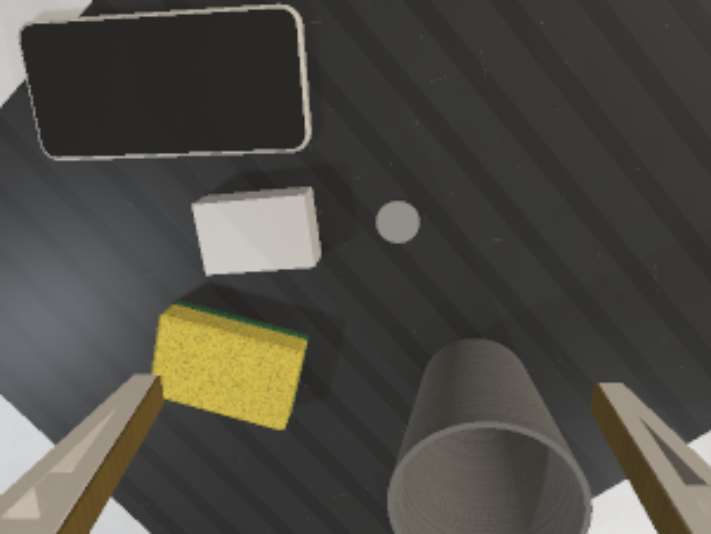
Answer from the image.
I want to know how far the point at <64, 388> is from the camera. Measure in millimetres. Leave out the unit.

424

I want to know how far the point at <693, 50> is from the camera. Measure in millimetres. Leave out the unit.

306

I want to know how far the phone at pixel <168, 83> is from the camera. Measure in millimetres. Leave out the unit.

337

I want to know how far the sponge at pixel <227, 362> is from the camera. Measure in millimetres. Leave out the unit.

372

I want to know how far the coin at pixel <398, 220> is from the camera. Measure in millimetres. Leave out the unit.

353

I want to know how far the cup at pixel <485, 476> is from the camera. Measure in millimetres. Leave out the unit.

357

